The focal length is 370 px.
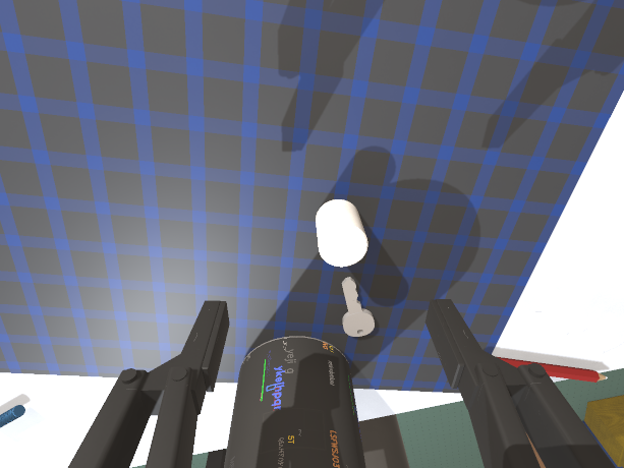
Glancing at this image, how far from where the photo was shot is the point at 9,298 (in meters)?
0.21

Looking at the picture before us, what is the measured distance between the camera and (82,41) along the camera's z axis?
0.15 metres

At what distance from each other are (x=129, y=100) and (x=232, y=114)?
0.04 metres

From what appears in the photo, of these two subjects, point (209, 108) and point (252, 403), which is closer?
point (209, 108)

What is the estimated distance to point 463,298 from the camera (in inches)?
8.84

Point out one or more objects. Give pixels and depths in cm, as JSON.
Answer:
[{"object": "cylinder", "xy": [340, 233], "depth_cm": 16.6}, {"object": "can", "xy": [294, 415], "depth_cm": 18.1}, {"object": "key", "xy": [355, 314], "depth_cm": 22.2}, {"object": "bolt", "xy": [6, 418], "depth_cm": 24.7}, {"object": "pencil", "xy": [562, 370], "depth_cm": 25.1}]

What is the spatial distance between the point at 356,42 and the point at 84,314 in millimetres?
209

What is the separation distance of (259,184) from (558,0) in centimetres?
14.9

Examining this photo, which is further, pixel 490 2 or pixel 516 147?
pixel 516 147

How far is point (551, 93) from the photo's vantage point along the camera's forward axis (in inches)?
6.59

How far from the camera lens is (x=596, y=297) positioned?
0.750ft

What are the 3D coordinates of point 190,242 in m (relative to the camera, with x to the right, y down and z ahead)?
(-0.065, 0.005, 0.198)

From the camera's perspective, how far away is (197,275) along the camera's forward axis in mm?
209

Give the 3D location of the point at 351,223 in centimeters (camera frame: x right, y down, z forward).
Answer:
(1.8, -0.5, 16.6)

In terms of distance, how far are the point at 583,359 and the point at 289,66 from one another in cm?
27.4

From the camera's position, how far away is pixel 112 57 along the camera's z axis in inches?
6.07

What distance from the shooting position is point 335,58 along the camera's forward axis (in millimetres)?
157

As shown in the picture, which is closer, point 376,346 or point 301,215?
point 301,215
